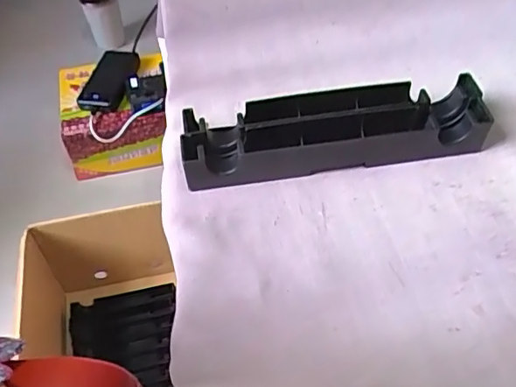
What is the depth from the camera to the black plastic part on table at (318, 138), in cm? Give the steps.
Edge pixels: (180, 152), (488, 110)
True size across the view ≈ 20.8 cm
Size in the image = sqrt((488 - 180)^2 + (152 - 110)^2) = 311 px
Focal length ≈ 540 px
Distance from the camera = focal length * true size / size in the image = 540 * 20.8 / 311 = 36.1 cm
